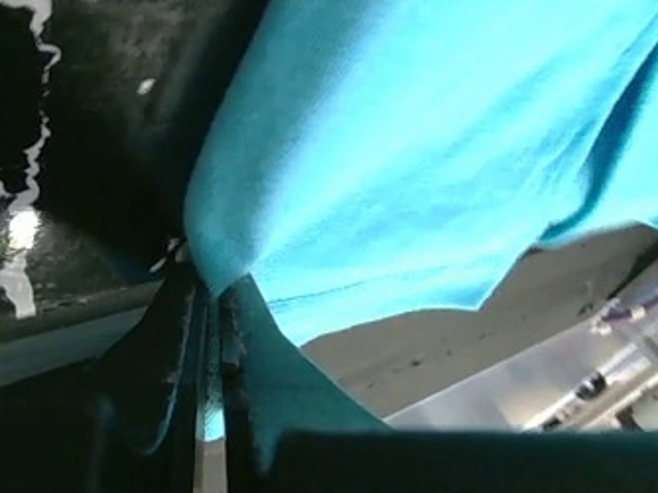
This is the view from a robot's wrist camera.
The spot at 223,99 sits 12 cm from the camera.
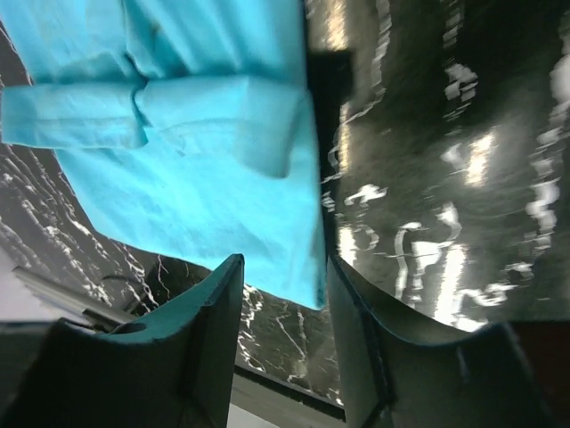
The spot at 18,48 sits 22 cm from the camera.
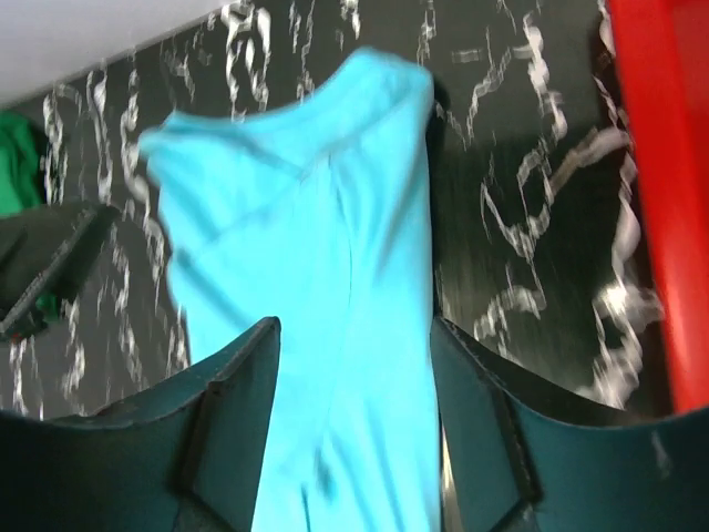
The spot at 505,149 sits 22 cm from the camera.
